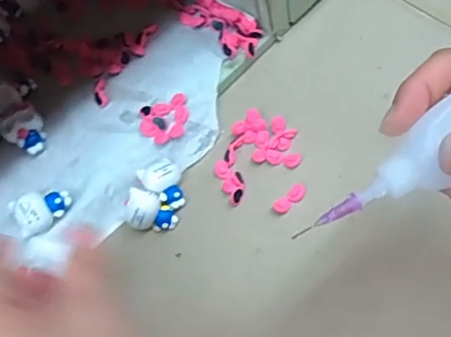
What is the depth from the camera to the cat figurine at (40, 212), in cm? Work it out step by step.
Edges: (15, 225), (70, 195)
True size parallel to the image plane ~ 4.0 cm
Apparent size = sqrt((70 - 15)**2 + (225 - 195)**2) = 63 px
Focal length ~ 520 px
Distance from the camera = focal length * true size / apparent size = 520 * 4.0 / 63 = 33.0 cm
